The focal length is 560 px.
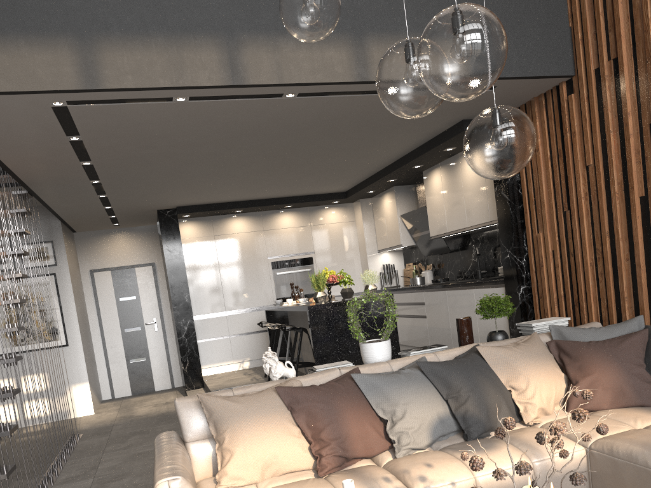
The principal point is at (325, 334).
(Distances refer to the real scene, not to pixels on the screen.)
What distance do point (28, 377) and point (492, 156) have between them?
23.8ft

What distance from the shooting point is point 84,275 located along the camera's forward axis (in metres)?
8.64

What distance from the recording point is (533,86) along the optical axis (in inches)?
172

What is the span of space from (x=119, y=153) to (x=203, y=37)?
1.59m

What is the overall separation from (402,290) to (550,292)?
9.26 ft

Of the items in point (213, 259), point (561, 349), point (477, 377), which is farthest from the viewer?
point (213, 259)

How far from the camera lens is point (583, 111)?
4.18 meters

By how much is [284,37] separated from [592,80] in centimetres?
226

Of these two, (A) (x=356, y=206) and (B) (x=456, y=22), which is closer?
(B) (x=456, y=22)

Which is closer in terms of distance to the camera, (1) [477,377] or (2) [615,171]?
(1) [477,377]

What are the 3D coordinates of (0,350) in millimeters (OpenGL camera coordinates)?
(-4248, -208, -7269)

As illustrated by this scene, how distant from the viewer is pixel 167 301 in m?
9.02

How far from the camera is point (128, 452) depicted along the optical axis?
5.34 m

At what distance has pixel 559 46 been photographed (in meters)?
4.17

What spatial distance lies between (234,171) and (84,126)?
2.16m

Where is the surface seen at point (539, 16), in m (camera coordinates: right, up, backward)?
(1.58, 2.35, -4.11)

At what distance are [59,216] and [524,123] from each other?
670cm

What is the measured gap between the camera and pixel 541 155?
15.4 feet

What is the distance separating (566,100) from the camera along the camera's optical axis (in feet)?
14.3

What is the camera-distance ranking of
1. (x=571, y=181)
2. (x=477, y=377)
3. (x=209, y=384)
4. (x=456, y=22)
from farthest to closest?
(x=209, y=384) → (x=571, y=181) → (x=477, y=377) → (x=456, y=22)

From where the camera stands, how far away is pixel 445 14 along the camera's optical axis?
4.68 ft

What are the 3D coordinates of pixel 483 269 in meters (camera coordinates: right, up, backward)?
(1.89, 0.78, -6.66)

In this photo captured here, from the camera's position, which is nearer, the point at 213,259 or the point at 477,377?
the point at 477,377
